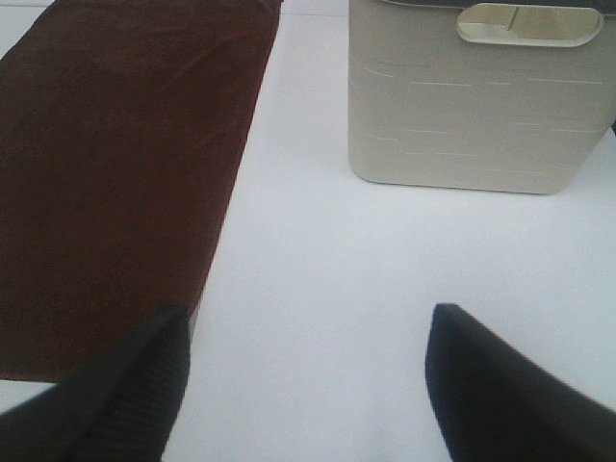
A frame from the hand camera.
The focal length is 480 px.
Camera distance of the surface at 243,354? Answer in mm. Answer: Somewhere near 367 mm.
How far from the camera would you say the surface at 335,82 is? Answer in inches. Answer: Its depth is about 22.5 in.
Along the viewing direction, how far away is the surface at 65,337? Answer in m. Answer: 0.376 m, roughly.
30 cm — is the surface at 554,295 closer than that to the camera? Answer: no
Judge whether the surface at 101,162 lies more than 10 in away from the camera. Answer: yes
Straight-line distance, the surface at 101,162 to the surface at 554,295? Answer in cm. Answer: I'd say 43.4 cm.
